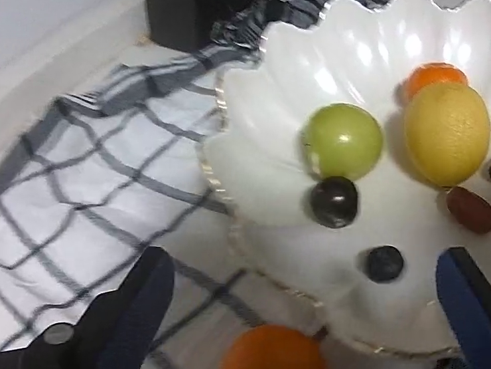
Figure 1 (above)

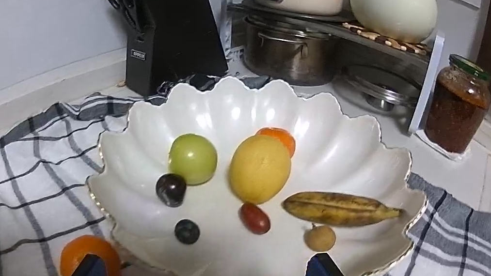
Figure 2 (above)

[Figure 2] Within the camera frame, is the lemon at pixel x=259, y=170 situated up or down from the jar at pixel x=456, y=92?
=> Down
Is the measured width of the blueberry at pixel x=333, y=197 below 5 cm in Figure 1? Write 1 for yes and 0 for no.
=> 1
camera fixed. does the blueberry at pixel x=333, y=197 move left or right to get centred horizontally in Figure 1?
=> Left
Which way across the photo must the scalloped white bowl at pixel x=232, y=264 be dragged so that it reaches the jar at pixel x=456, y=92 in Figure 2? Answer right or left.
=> Right
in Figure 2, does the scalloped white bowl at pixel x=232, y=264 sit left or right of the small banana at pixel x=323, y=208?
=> Left
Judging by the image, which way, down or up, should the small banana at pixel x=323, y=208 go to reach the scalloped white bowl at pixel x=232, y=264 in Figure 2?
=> Down
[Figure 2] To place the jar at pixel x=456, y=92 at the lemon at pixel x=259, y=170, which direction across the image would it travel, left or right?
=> Left
